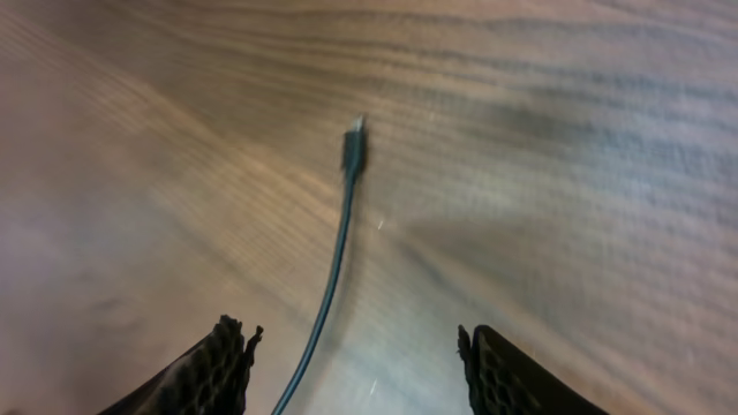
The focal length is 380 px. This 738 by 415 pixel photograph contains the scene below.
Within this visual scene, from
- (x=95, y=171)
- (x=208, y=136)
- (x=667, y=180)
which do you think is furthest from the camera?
(x=95, y=171)

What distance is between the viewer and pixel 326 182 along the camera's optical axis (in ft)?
0.658

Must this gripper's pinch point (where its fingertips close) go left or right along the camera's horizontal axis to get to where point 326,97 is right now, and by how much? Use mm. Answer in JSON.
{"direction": "left", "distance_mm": 20}

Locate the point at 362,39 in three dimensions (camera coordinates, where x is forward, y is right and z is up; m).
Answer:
(0.187, -0.002, 0.083)

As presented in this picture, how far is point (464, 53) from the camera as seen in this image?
0.168m

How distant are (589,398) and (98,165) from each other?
1.116 ft

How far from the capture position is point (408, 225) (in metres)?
0.183

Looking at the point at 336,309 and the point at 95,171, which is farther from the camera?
the point at 95,171

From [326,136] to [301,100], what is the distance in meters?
0.025

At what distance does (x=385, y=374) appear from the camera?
19.4 cm

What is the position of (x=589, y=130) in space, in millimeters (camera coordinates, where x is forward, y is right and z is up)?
(150, 90, 30)

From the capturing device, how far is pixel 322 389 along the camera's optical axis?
211 millimetres

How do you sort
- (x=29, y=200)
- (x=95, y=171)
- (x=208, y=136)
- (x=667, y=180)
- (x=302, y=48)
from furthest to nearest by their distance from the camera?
(x=29, y=200)
(x=95, y=171)
(x=208, y=136)
(x=302, y=48)
(x=667, y=180)

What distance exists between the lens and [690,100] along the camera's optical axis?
0.136 meters

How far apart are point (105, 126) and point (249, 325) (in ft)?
0.608

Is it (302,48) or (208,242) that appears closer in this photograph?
(302,48)

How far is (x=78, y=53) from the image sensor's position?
0.282 metres

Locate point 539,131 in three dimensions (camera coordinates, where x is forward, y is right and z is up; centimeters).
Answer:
(15.8, 7.3, 3.1)

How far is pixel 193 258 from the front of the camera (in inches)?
9.67

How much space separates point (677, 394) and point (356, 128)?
175mm

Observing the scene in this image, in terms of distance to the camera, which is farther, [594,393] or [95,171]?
[95,171]

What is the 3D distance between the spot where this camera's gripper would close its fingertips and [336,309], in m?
0.112

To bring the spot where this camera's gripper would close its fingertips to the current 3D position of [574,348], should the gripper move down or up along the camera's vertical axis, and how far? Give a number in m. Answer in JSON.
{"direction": "down", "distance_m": 0.026}

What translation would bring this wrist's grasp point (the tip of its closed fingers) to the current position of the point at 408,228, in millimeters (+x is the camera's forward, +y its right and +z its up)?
(89, 21, 23)

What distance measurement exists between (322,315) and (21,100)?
33.0 cm

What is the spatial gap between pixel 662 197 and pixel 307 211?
0.524 ft

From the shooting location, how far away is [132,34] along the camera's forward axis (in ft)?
0.840
